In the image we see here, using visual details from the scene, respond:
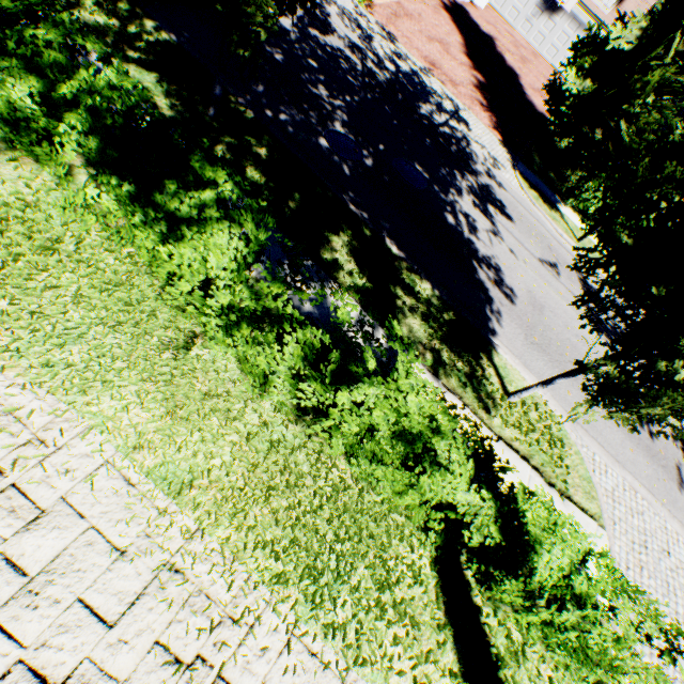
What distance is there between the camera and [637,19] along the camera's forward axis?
469 inches

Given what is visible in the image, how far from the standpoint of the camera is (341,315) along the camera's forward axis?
4.13 m

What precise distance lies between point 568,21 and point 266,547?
130 feet

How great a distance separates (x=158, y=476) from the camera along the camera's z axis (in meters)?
3.52

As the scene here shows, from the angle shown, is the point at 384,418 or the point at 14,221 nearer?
the point at 384,418

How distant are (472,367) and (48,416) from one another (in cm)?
639

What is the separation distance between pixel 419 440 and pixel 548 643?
11.3ft

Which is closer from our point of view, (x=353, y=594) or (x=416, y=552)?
(x=353, y=594)

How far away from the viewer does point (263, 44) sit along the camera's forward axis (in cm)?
923

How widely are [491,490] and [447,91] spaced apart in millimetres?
17607

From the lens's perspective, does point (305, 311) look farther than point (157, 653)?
Yes

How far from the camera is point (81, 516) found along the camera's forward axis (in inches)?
123

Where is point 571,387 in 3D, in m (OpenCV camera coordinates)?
(5.52, 1.09, 8.23)

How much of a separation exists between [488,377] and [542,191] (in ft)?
39.5

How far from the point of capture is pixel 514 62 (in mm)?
21688

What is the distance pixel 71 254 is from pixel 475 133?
50.5ft

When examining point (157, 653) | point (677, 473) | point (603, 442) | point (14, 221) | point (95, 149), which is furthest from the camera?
point (677, 473)

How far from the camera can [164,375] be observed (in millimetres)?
4047

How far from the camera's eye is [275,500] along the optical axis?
3.93 metres

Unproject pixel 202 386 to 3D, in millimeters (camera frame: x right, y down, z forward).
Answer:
(-1711, 544, 4195)

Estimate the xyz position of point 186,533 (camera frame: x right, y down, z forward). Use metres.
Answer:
(-1.52, 1.88, 3.35)

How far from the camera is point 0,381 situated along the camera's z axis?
3285 millimetres

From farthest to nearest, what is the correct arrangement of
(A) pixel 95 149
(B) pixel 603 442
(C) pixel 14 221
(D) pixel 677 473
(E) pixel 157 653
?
(D) pixel 677 473
(B) pixel 603 442
(C) pixel 14 221
(A) pixel 95 149
(E) pixel 157 653
